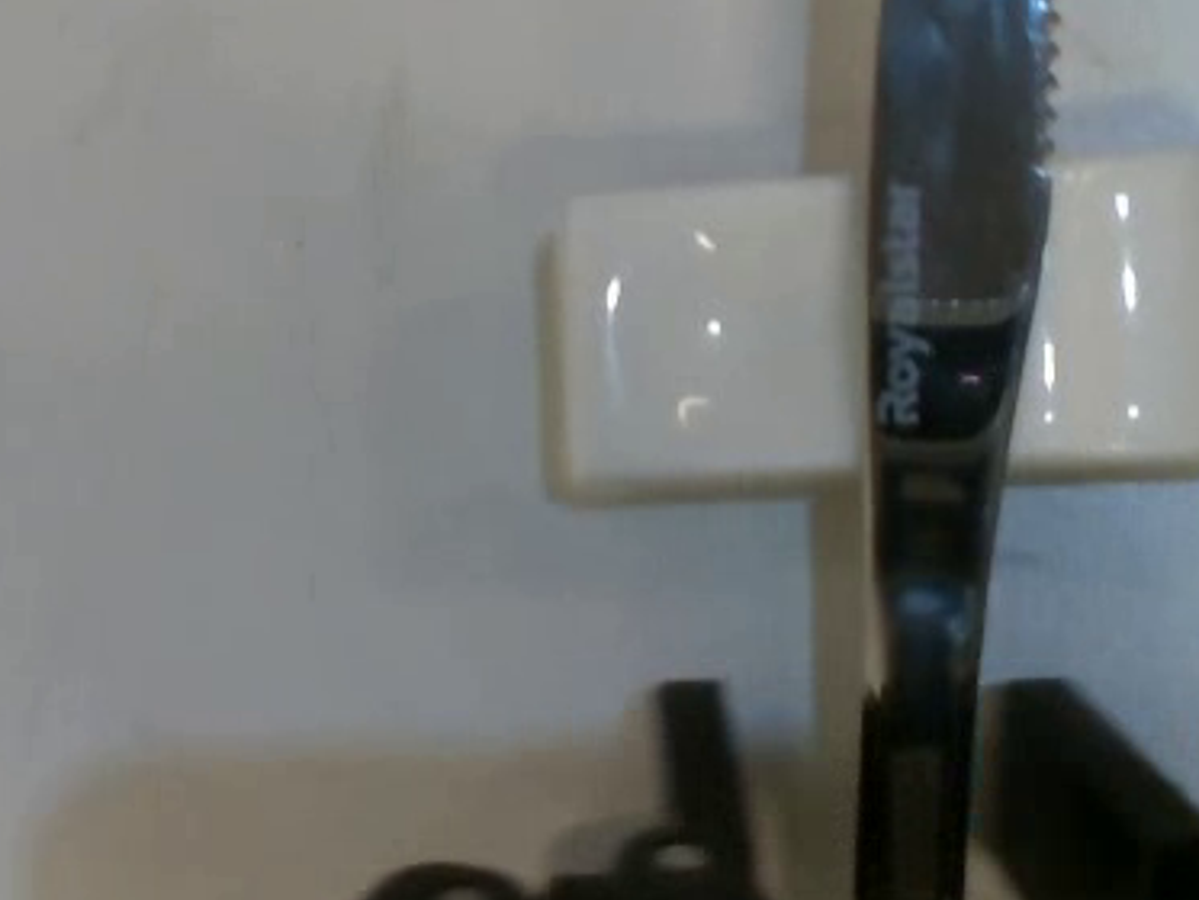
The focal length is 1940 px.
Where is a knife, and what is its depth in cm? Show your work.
Position in the image: (956, 229)
Edge pixels: (868, 388), (1016, 393)
Apparent size = √((1016 − 868)² + (393 − 388)²) = 148 px
Real size ≈ 1.4 cm
Distance = focal length × real size ÷ apparent size = 1940 × 1.4 ÷ 148 = 18.4 cm
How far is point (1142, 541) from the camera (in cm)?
20.8
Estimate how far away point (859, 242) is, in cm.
20.1
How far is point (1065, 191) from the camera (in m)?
0.198
